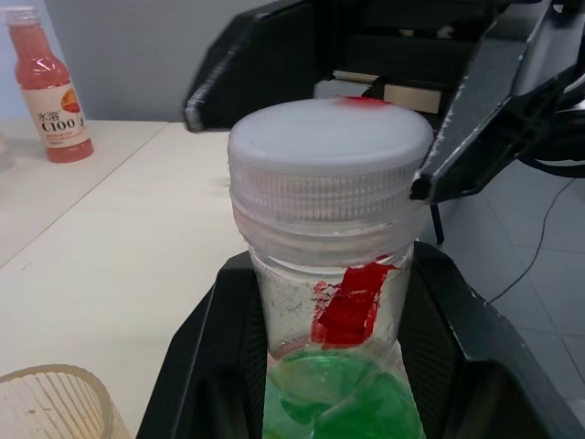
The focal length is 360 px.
[INFO] range to the point at <65, 401> (m): 0.15
[INFO] the point at <316, 128> distance from lens (m): 0.06
[INFO] distance from camera to the point at <388, 261> (m): 0.06
[INFO] range the point at <316, 128> to the point at <253, 37> (m): 0.04
[INFO] camera distance difference the point at <98, 183> vs the point at <253, 37> (m): 0.38
